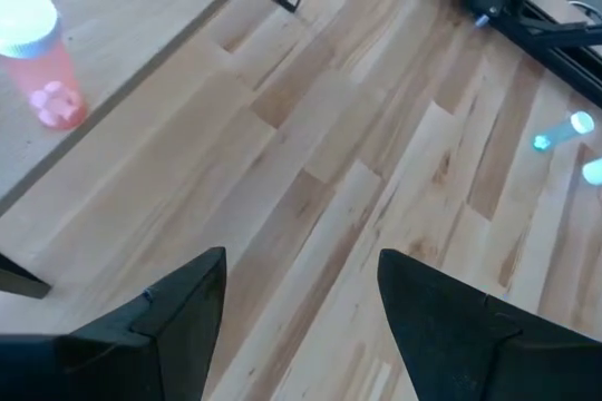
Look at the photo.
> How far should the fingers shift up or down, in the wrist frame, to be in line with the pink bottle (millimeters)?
up: 71 mm
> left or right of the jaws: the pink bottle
left
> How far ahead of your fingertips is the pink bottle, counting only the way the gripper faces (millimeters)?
37 mm
